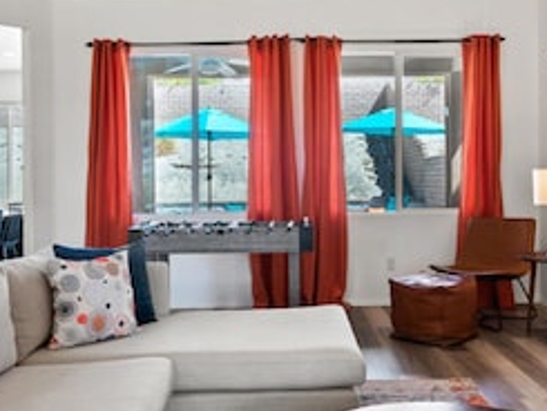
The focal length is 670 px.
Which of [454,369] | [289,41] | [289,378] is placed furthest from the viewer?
[289,41]

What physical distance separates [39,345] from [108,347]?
0.29 m

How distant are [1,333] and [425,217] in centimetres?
397

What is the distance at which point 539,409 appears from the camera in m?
3.18

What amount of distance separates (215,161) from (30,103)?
1592mm

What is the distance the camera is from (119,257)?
3234 millimetres

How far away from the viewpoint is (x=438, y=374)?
3.77 m

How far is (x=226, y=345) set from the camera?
2888 mm

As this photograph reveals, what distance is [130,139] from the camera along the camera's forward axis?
228 inches

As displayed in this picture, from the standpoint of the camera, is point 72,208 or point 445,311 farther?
point 72,208

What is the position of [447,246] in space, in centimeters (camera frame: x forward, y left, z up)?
(577, -153, -35)

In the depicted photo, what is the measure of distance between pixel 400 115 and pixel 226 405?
12.1 ft

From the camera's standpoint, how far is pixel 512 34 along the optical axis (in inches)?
220

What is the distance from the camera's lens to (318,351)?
2804mm

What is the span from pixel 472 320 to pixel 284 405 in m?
2.10

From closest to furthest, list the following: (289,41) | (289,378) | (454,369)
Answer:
(289,378), (454,369), (289,41)

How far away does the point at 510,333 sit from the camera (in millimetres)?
4659

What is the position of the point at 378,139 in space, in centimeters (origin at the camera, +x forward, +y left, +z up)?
(584, -94, 59)

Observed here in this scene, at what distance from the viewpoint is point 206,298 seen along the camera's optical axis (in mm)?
5797

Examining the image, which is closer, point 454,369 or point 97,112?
point 454,369

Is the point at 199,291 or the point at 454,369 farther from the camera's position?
the point at 199,291

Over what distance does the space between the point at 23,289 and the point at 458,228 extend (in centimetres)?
376

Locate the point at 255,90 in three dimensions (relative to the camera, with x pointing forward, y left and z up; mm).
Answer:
(5553, 138, 969)
